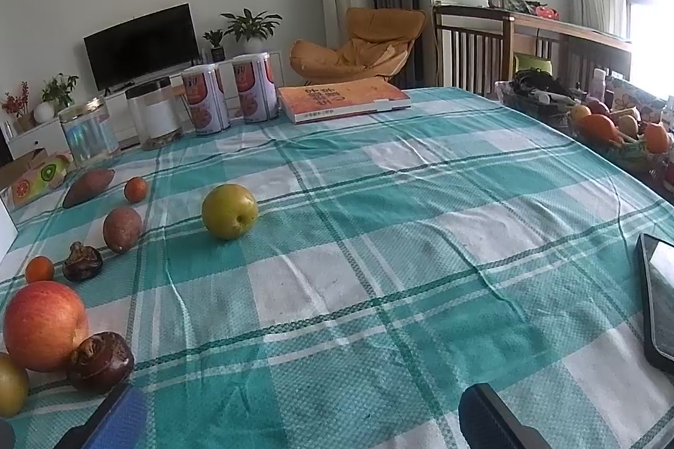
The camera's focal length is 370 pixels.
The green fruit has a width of 0.050 metres.
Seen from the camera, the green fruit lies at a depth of 0.302 metres.
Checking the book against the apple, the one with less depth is the apple.
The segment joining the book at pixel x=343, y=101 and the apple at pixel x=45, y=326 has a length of 0.531 metres.
